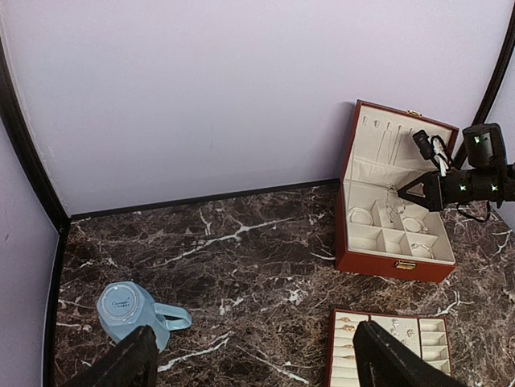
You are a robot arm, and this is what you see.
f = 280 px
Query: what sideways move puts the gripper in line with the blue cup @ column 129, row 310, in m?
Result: It comes to 0.141 meters to the left.
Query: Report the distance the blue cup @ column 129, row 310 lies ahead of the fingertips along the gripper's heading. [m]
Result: Looks like 0.134 meters.
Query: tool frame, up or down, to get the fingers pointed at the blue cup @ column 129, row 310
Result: Move the gripper down.
